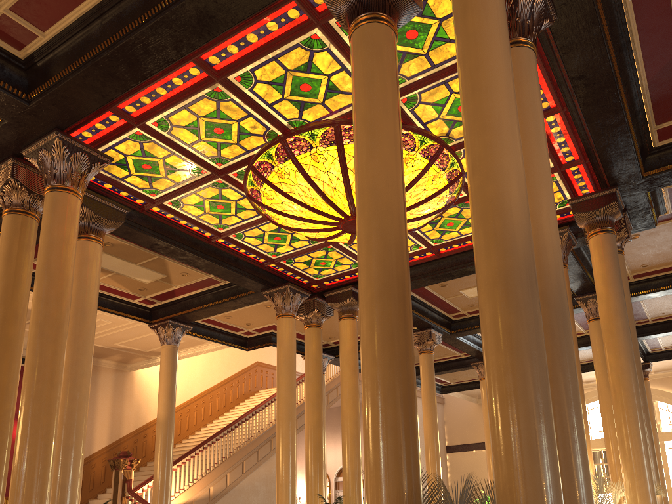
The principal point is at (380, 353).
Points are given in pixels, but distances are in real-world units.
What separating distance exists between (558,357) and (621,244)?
554 cm

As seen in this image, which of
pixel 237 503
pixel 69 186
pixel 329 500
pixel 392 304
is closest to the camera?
pixel 392 304

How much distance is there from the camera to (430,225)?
9.12 meters

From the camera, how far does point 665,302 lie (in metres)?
13.6

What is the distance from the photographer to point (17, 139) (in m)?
6.08

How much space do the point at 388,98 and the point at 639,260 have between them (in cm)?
863

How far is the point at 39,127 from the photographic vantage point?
592 centimetres

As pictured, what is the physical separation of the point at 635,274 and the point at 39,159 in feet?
34.4

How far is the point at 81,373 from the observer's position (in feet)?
22.2

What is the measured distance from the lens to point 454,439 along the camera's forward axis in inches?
1049

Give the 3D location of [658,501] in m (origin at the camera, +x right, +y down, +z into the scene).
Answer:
(3.71, 1.97, 7.58)

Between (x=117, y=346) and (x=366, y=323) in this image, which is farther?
(x=117, y=346)

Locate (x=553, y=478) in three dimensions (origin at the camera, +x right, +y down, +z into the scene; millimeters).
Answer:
(903, 644, 2955)

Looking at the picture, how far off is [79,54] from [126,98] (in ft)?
2.42

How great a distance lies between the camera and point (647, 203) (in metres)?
8.20

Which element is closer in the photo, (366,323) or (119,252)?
(366,323)

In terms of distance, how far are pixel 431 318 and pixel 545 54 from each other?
7906 mm

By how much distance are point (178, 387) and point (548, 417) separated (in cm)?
1719

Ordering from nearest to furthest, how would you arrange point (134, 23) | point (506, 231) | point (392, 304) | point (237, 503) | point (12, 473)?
1. point (506, 231)
2. point (392, 304)
3. point (134, 23)
4. point (12, 473)
5. point (237, 503)

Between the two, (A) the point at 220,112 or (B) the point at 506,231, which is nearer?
(B) the point at 506,231

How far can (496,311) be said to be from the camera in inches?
126

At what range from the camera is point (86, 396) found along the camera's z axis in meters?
6.80

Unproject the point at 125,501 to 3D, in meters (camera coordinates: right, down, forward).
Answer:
(-5.31, 3.08, 11.93)
